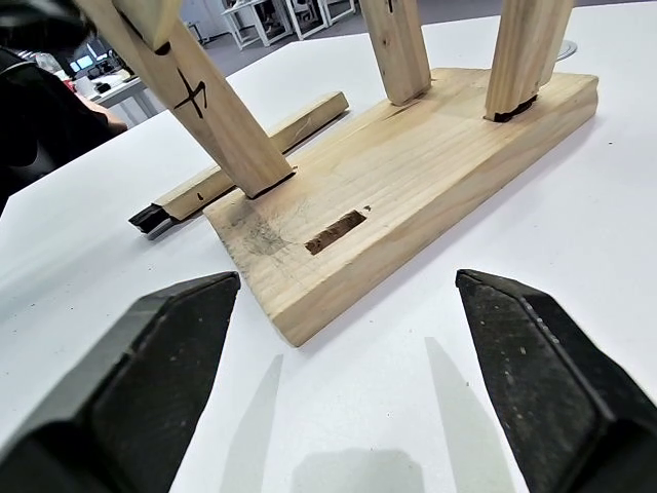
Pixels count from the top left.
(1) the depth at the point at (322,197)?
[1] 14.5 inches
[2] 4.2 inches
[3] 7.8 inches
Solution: [3] 7.8 inches
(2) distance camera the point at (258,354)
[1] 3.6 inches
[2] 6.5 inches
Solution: [2] 6.5 inches
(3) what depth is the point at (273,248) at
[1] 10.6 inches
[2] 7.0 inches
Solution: [2] 7.0 inches
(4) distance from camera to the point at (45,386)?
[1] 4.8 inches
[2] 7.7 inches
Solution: [2] 7.7 inches
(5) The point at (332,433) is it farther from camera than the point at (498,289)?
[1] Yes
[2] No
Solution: [1] Yes
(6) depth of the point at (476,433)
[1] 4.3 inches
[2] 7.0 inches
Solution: [1] 4.3 inches
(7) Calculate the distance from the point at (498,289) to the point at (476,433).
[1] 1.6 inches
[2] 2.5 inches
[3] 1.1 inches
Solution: [2] 2.5 inches
